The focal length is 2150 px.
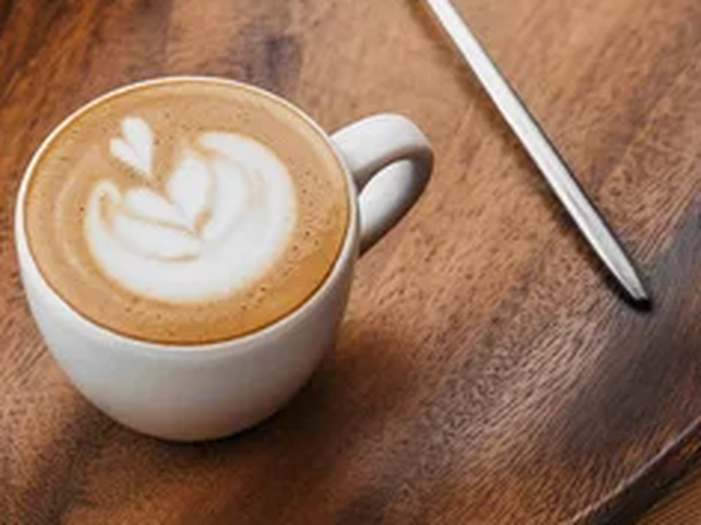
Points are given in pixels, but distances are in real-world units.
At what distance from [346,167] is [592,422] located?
111 millimetres

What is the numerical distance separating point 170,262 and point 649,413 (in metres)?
0.16

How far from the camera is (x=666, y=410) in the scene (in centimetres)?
66

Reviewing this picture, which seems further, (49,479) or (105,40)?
(105,40)

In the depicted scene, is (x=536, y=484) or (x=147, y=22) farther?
(x=147, y=22)

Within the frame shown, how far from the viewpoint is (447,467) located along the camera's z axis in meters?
0.66

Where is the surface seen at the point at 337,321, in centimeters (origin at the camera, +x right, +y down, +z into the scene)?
(0, 2, 65)

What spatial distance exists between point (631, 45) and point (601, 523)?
0.22m

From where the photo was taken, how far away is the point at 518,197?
0.73 meters

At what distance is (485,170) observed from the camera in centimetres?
74

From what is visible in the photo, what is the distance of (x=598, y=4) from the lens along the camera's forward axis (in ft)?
2.60

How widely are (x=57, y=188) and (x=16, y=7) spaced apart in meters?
0.15

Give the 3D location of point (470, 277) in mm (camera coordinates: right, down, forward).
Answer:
(40, 5, 712)

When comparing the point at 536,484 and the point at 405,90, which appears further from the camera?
the point at 405,90

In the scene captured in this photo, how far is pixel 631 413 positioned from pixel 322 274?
11 cm

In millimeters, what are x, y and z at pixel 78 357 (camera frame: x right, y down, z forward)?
(-78, 27, 631)

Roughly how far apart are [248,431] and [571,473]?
0.33 feet

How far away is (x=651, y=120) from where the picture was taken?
2.47ft

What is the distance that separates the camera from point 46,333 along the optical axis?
2.10 feet

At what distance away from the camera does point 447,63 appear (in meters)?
0.78

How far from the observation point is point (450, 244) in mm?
722
